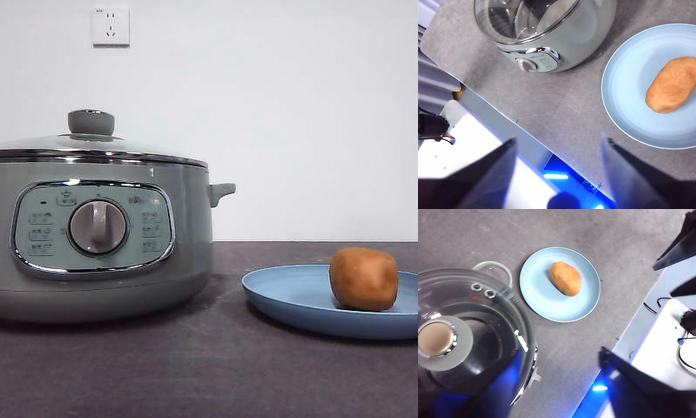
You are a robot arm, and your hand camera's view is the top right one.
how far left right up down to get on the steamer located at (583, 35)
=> Right 3.8 cm and up 6.1 cm
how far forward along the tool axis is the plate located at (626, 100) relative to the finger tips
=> 20.4 cm
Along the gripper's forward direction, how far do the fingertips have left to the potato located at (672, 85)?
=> 14.3 cm
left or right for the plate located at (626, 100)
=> Right
